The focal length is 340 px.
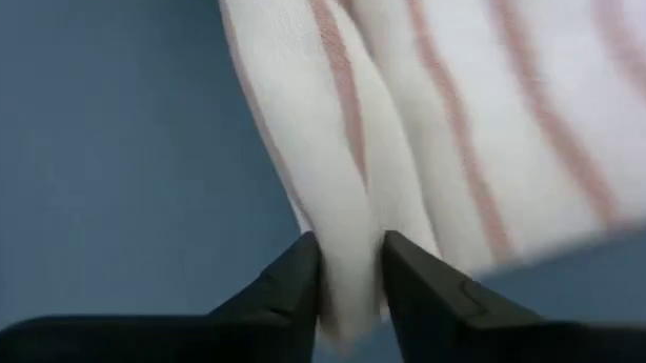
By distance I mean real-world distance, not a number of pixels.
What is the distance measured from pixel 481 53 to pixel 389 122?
5.8 centimetres

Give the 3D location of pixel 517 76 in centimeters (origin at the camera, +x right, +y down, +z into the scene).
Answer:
(8.0, -4.3, 14.0)

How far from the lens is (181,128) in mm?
161

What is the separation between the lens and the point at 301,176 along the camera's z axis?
0.108 m

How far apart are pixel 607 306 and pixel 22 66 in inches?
11.44

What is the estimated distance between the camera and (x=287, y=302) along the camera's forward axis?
0.062 m

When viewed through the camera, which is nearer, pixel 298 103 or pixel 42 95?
pixel 298 103

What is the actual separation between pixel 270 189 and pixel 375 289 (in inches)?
2.71

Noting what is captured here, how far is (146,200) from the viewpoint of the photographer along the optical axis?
159 millimetres

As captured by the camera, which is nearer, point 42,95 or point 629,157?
point 629,157

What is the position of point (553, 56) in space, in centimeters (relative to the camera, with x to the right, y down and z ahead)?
(9.3, -5.1, 13.7)

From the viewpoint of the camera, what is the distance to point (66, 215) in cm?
16.6

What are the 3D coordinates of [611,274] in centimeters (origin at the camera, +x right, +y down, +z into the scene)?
(10.5, 3.4, 12.2)

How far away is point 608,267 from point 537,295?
0.088ft

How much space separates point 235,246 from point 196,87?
78 millimetres

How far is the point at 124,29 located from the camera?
0.173 m

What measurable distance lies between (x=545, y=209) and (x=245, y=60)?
4.91 inches

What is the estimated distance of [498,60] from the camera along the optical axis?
0.466 feet

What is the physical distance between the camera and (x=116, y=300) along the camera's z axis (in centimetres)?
15.6

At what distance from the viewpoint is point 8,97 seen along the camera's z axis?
181mm
